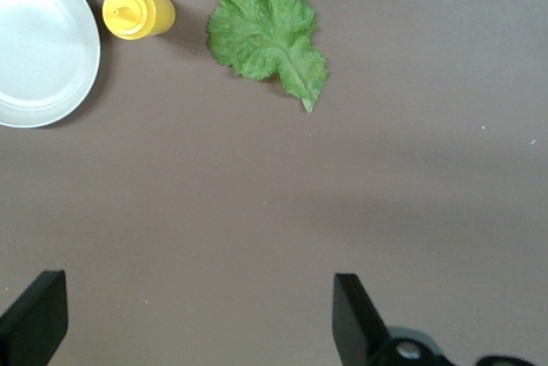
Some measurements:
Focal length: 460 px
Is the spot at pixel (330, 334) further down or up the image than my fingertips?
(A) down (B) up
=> A
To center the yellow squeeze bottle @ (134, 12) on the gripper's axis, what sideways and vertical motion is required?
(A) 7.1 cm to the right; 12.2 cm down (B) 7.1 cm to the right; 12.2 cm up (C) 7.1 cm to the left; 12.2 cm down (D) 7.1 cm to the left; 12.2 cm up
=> D
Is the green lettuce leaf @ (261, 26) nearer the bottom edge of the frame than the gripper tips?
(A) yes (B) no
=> B
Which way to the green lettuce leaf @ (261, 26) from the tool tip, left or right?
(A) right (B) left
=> A
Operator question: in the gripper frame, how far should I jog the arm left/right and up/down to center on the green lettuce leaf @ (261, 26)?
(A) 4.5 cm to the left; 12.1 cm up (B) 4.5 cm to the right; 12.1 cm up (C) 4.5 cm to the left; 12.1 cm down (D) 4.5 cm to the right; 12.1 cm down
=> B
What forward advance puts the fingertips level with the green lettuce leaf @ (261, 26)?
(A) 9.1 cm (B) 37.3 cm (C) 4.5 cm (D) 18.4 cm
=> B
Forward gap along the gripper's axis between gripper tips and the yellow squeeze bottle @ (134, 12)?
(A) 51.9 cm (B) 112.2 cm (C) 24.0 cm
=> C
